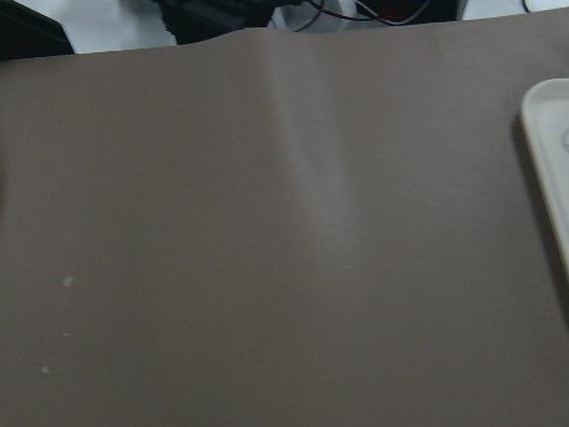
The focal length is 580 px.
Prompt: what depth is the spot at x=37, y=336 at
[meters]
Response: 0.367 m

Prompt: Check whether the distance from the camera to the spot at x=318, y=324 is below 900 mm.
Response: Yes

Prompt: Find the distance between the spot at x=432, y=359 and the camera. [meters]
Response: 0.360 m

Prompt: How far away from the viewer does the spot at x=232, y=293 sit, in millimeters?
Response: 380 mm

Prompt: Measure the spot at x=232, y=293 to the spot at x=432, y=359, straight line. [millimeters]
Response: 134 mm

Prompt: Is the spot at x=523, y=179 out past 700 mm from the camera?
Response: No

